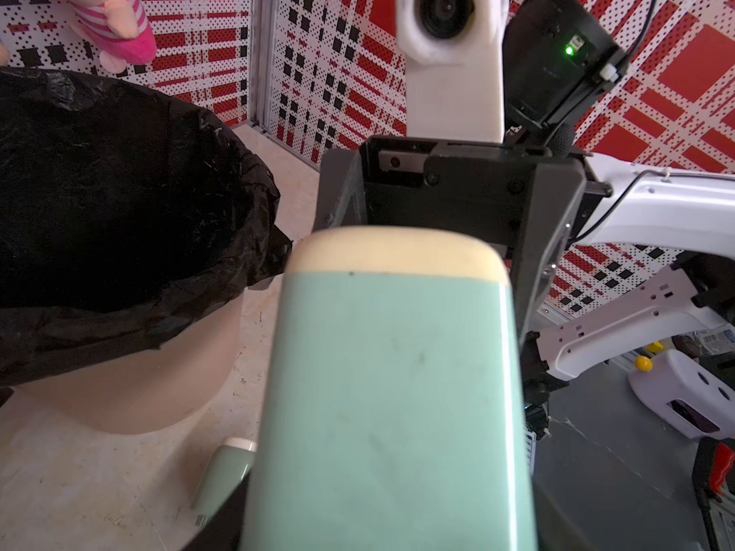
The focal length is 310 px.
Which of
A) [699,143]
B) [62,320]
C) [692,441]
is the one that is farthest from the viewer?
[692,441]

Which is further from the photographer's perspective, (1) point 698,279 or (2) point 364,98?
(2) point 364,98

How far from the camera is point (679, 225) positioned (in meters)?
0.241

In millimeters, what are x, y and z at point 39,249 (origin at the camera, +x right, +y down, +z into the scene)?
(-308, -24, 309)

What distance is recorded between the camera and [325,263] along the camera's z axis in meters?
0.065

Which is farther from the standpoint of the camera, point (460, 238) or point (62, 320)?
point (62, 320)

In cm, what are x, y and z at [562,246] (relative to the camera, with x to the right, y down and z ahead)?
(7.7, -1.1, 11.7)

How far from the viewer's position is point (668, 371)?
62.9 cm

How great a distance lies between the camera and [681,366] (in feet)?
2.060

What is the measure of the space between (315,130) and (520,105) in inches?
27.10

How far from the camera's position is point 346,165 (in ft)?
0.448

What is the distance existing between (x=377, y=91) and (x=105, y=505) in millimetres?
743

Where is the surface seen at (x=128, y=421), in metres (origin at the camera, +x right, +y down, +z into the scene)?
(-0.252, 0.144, 0.344)

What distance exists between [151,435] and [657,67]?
33.43 inches

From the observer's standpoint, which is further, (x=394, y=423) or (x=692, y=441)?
(x=692, y=441)

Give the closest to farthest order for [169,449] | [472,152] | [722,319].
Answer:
1. [472,152]
2. [722,319]
3. [169,449]

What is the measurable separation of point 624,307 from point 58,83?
0.607 m

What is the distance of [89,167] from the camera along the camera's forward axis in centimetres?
30.8

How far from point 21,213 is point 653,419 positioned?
1.078 m

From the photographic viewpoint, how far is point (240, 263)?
0.223 m

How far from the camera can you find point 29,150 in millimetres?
275

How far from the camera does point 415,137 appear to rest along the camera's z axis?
15.2cm

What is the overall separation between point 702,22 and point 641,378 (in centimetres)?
64.0
